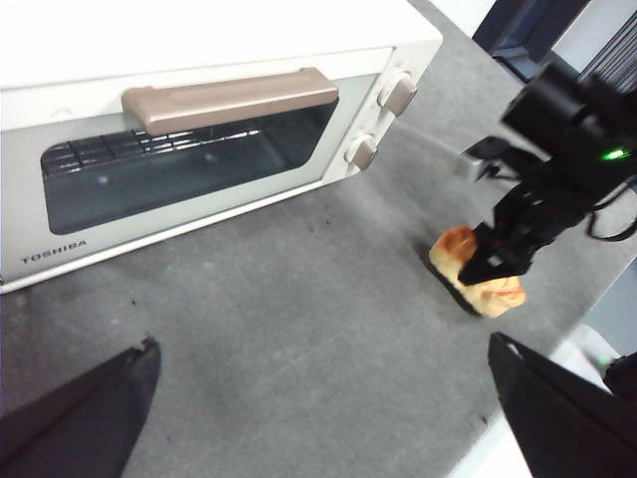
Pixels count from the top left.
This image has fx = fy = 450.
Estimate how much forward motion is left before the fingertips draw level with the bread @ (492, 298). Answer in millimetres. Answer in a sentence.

Along where the gripper points, the separation between its tips and the bread @ (492, 298) is 319mm.

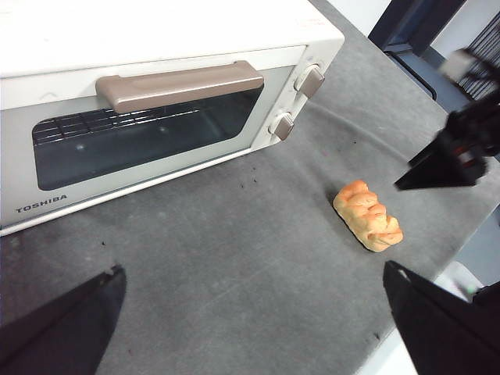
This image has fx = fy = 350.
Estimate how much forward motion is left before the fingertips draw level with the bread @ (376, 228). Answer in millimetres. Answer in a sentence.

Along where the gripper points, the separation between its tips and the bread @ (376, 228) is 332mm.

